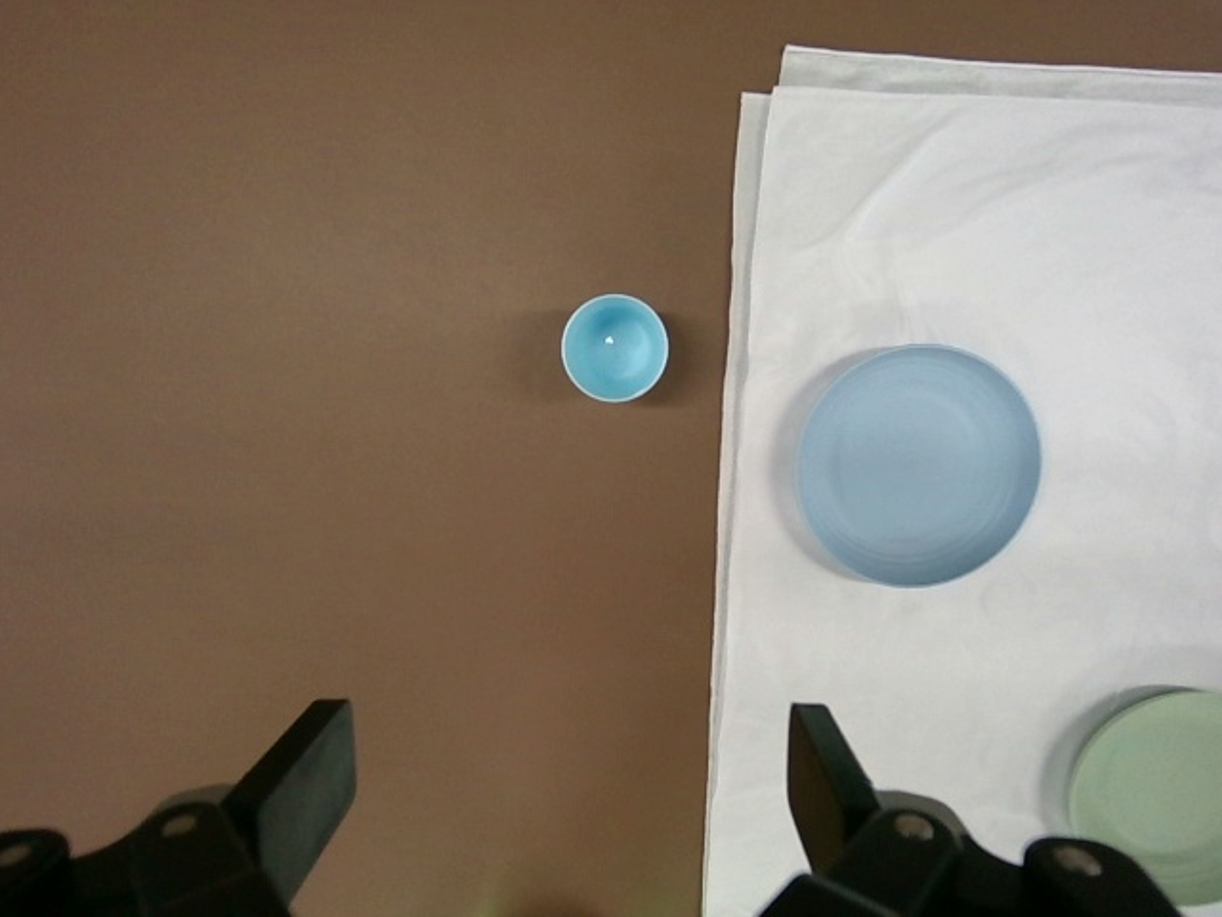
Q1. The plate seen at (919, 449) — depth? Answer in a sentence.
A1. In this image, the depth of the plate seen at (919, 449) is roughly 0.605 m.

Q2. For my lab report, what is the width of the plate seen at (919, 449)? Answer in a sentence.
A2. The width of the plate seen at (919, 449) is 0.197 m.

